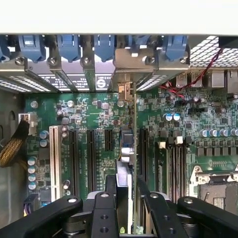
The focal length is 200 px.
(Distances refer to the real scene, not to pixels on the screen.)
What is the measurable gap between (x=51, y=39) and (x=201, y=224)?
0.412 ft

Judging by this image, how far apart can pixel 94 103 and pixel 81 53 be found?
0.114 m

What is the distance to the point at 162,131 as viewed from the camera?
0.234 meters

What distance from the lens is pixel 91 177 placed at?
22.6 cm

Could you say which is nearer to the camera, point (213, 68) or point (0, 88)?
point (0, 88)

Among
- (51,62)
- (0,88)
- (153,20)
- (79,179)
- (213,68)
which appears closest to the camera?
(153,20)

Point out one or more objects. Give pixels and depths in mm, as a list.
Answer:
- open CPU socket [217, 188]: 243 mm
- green motherboard [86, 114]: 228 mm
- gpu [128, 148]: 148 mm

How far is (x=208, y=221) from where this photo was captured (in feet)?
0.292

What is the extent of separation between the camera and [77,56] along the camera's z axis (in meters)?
0.113

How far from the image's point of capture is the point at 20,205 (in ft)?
0.695

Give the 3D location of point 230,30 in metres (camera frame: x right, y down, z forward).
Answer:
(0.047, -0.037, 0.085)

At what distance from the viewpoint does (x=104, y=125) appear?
0.230m

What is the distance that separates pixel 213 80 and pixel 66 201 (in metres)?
0.192

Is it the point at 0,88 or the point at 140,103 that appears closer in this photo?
the point at 0,88

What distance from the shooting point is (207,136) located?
0.236 meters

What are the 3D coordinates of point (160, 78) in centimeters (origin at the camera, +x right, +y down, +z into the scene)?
(3.2, -3.1, 15.4)

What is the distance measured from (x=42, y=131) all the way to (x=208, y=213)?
18.5 cm

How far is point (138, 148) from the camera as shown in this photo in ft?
0.754
